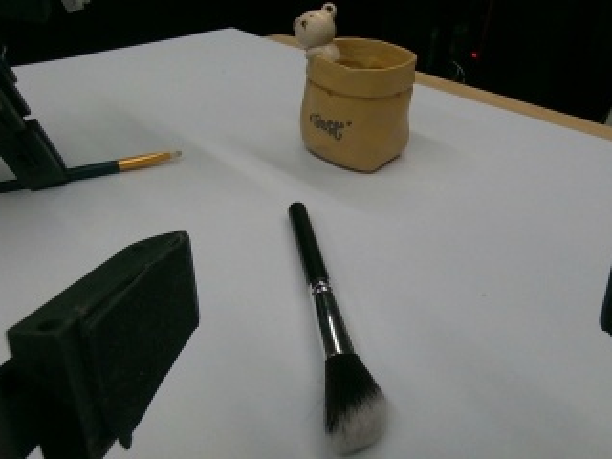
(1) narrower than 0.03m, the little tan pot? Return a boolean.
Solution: False
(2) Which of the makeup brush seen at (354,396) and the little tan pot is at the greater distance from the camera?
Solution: The little tan pot.
